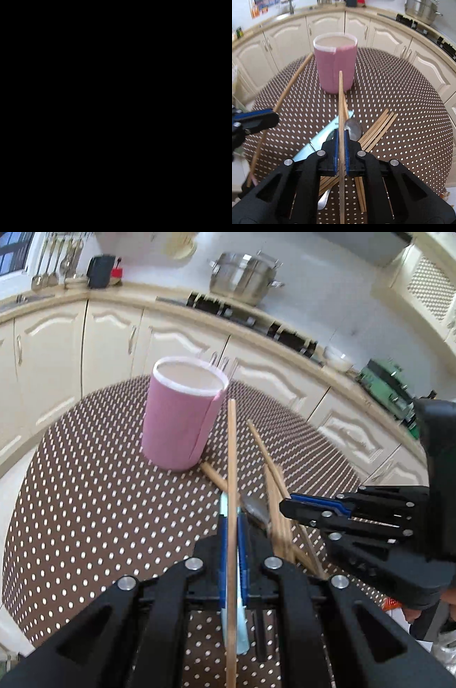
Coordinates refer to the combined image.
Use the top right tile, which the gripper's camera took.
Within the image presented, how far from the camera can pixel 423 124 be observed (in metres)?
0.20

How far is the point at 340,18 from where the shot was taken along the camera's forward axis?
0.81 metres

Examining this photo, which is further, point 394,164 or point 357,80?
point 357,80

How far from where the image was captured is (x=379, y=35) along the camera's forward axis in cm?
64.4

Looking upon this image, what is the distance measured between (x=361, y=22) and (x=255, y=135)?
1.06 m

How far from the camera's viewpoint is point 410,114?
0.21m

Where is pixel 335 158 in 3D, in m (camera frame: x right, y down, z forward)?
(-0.006, 0.037, 0.079)

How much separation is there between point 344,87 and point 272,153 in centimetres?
20.3

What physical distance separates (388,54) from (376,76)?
0.16 m

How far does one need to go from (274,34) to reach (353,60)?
3.276 feet

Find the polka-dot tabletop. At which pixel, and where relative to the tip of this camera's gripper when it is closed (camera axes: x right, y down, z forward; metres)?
(400, 96), offset (0.144, -0.067, 0.106)

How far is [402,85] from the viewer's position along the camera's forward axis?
0.26 meters

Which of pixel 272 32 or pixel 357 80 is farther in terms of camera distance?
pixel 272 32

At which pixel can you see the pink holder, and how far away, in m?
(335, 67), 0.171 m

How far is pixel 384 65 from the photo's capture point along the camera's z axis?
29.5 cm

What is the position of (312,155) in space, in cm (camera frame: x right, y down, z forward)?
(-2.4, 3.4, 7.6)

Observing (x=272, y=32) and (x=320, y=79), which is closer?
(x=320, y=79)

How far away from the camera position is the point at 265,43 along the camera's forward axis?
0.63 m

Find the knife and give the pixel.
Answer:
(321, 136)

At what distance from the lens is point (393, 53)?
0.63 metres
